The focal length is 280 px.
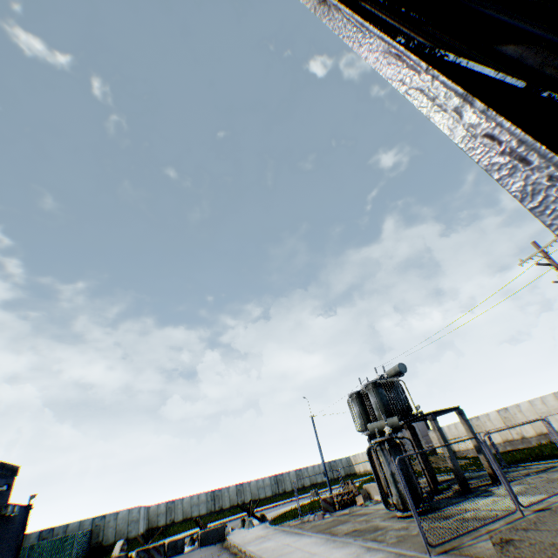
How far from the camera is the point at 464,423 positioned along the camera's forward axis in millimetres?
15672

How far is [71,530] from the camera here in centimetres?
3097

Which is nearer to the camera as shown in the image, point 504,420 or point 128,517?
point 504,420

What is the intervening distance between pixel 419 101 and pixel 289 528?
21.0m

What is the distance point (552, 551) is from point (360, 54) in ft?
27.2

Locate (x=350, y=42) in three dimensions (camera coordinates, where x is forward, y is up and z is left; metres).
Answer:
(2.70, 2.29, -0.69)

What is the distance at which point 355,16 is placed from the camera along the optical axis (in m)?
2.62

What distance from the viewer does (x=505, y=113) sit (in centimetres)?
187

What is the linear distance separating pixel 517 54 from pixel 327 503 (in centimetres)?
2375

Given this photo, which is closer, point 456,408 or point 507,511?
point 507,511

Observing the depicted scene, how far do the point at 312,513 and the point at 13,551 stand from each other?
71.4 ft

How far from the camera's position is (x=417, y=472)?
2616 centimetres

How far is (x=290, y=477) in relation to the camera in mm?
50375

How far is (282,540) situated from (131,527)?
30414mm

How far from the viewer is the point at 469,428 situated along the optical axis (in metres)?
15.5

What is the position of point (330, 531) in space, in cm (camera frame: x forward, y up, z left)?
(1277, -1155, -237)

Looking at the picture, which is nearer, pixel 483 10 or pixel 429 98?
pixel 429 98

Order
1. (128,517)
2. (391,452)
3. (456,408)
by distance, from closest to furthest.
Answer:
(391,452) < (456,408) < (128,517)

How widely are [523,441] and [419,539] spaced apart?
2870 cm

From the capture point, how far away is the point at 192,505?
4438 centimetres

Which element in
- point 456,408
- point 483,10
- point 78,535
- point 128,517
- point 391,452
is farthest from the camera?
point 128,517

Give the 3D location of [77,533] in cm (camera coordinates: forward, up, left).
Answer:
(2667, -2430, 1930)

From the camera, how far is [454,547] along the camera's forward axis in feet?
23.9
